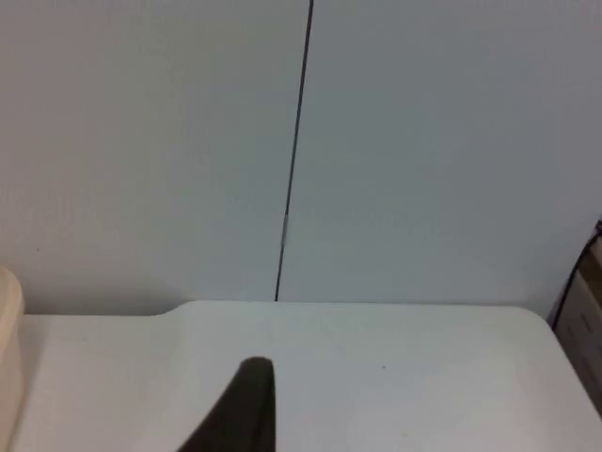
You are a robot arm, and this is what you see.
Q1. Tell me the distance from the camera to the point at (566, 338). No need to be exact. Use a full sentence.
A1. In this image, the depth of the point at (566, 338) is roughly 1167 mm.

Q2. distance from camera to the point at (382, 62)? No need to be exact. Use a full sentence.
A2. Relative to the camera, the point at (382, 62) sits at a depth of 554 mm.

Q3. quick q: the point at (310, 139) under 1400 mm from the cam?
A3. yes

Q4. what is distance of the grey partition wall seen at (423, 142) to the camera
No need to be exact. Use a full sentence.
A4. From the lens, the grey partition wall seen at (423, 142) is about 621 mm away.

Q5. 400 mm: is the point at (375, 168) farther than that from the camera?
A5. yes

